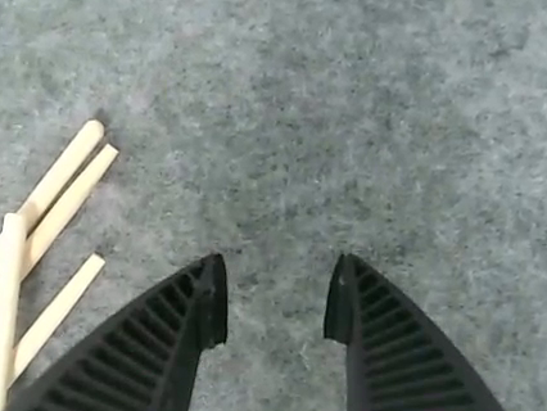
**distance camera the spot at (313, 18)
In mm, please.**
153 mm

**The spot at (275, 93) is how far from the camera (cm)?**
15 cm

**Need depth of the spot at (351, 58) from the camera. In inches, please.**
6 in

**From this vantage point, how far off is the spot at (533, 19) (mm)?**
146 mm

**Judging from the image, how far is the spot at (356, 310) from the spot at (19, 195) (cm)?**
10 cm

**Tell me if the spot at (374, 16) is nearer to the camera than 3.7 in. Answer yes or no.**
no

